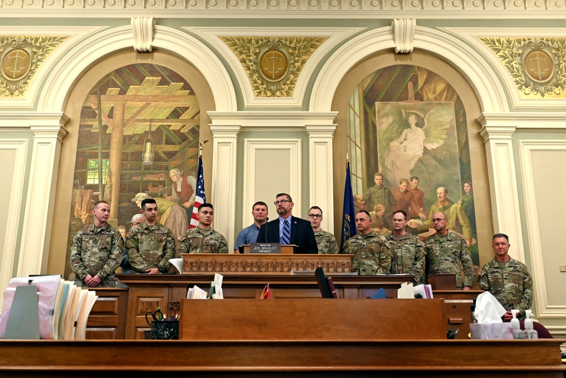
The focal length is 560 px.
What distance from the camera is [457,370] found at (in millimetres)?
2514

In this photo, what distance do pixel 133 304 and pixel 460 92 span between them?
235 inches

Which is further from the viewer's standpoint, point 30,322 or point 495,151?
point 495,151

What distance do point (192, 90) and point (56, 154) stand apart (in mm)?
2222

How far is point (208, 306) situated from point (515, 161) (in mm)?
6652

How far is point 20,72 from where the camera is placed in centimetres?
855

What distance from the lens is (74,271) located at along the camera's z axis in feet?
20.8

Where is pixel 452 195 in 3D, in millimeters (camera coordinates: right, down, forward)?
(2467, 91, 8141)

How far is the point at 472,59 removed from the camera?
8703mm

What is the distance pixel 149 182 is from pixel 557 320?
5.99m

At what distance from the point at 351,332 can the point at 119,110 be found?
22.1ft

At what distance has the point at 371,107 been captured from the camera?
28.1ft

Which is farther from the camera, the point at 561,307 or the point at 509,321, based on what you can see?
the point at 561,307

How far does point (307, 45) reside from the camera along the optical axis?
873 cm

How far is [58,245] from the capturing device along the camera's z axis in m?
7.96

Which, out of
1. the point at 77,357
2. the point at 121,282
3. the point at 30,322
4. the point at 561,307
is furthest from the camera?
the point at 561,307

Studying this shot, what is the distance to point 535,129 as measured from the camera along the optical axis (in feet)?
27.2

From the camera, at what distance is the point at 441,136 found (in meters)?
8.44

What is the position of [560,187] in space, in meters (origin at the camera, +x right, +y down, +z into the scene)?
(3.99, -0.02, 8.06)

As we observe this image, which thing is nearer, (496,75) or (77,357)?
(77,357)

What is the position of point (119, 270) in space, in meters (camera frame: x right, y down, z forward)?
(-2.23, 1.10, 7.61)

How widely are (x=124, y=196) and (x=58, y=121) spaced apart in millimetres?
1504

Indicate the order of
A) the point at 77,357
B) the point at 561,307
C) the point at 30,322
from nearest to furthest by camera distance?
the point at 77,357, the point at 30,322, the point at 561,307
